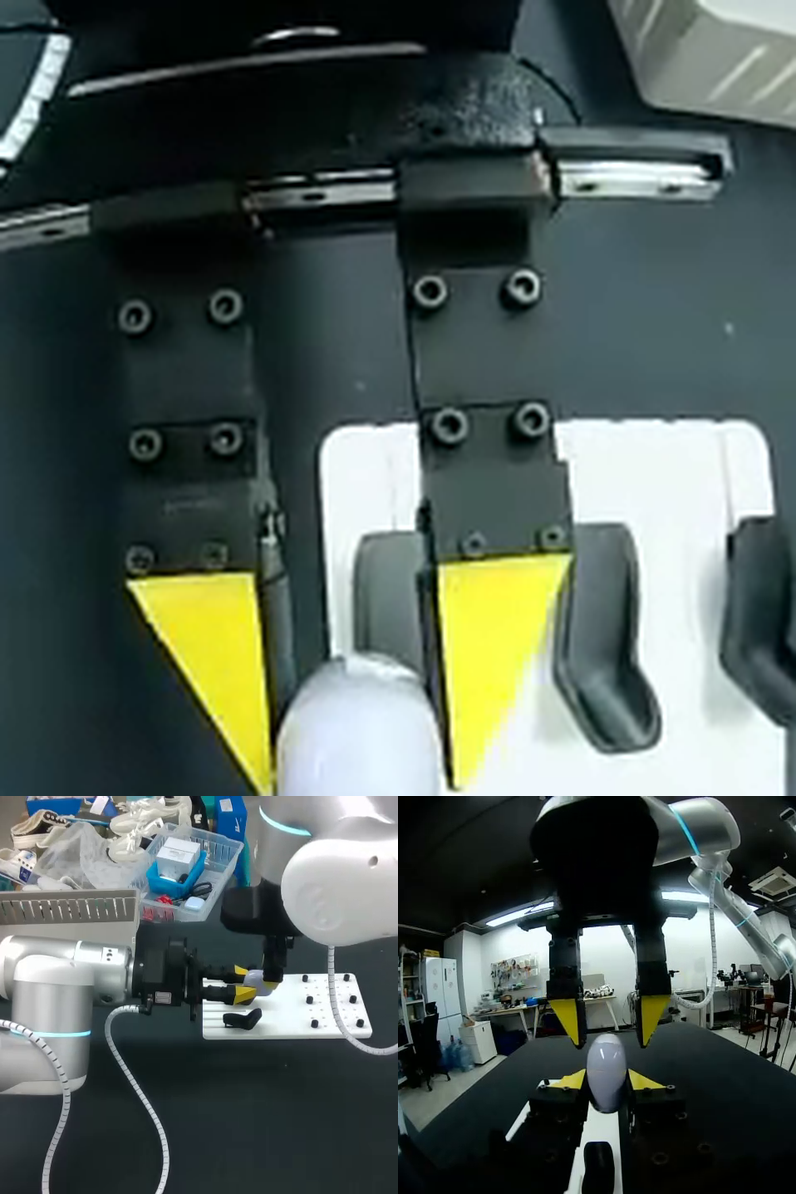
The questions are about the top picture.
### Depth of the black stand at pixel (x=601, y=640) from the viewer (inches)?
8.8 in.

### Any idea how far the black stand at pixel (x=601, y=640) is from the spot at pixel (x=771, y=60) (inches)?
9.2 in.

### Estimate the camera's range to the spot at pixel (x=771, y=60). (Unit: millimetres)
279 mm.

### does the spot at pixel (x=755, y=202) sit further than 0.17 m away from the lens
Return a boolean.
True

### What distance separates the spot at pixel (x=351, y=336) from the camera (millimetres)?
277 mm.

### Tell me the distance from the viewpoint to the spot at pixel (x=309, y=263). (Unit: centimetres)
28.3 cm.

